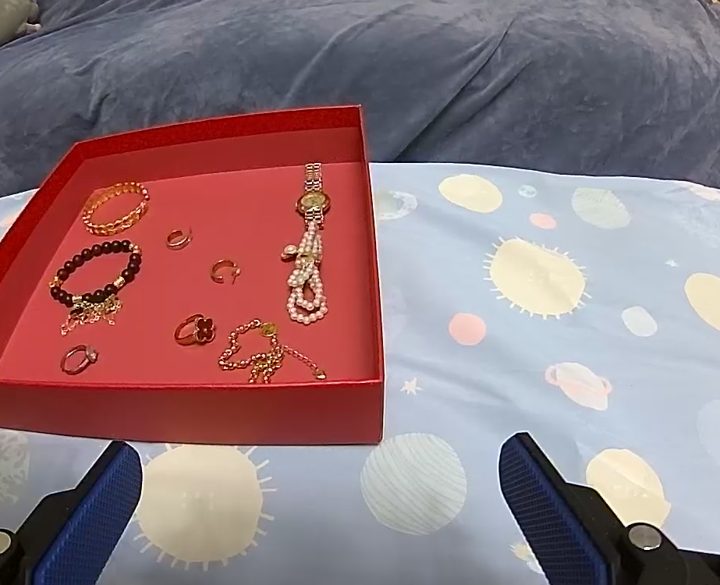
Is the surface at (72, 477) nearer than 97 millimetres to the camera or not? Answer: No
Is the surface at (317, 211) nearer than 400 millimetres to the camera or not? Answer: Yes
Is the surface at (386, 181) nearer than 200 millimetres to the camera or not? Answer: No
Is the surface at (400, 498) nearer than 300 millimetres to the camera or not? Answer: Yes
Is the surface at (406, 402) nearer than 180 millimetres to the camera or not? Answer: No
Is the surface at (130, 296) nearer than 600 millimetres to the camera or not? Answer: Yes
